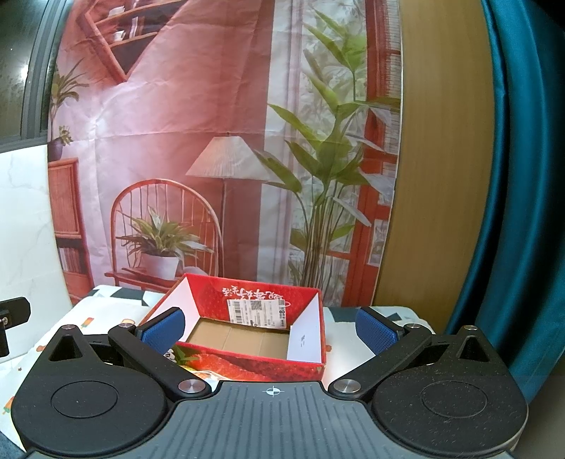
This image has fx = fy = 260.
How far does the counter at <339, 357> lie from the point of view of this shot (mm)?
535 millimetres
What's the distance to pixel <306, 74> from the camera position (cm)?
62.3 centimetres
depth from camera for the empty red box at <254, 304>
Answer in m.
0.589 metres
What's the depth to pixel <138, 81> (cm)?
63.6 centimetres
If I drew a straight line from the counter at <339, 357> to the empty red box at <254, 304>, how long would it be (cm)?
22.7 centimetres
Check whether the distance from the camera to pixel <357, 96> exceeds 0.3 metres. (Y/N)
Y
